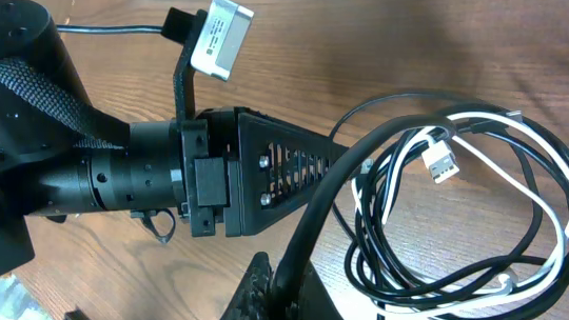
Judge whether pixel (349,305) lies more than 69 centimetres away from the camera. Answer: No.
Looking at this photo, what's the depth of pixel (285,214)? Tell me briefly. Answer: From the lens, pixel (285,214) is about 19.5 centimetres away.
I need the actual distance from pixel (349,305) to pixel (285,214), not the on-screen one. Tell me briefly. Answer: A straight line from pixel (349,305) to pixel (285,214) would be 20.6 centimetres long.
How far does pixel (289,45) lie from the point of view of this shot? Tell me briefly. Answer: Relative to the camera, pixel (289,45) sits at a depth of 43.7 centimetres.
